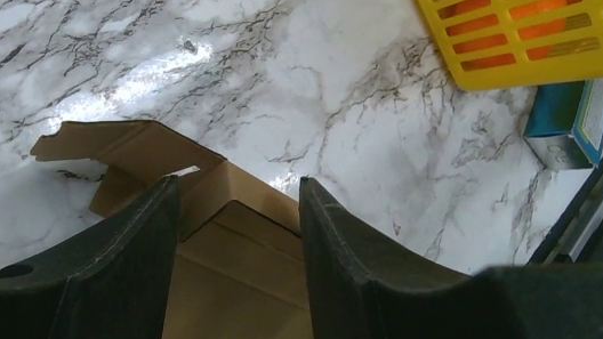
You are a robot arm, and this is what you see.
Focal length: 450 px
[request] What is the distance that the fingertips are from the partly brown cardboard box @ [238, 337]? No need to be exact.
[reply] 4 inches.
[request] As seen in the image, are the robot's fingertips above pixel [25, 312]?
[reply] Yes.
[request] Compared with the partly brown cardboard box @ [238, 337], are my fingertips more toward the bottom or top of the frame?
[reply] Top.
